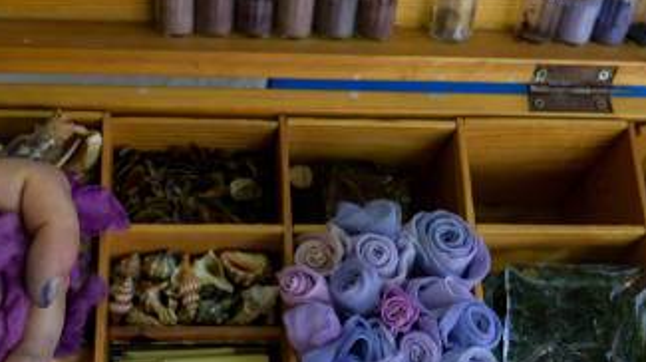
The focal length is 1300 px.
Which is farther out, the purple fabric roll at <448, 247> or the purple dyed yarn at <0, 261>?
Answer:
The purple fabric roll.
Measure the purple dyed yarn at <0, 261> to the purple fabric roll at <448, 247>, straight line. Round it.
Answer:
0.19 meters.
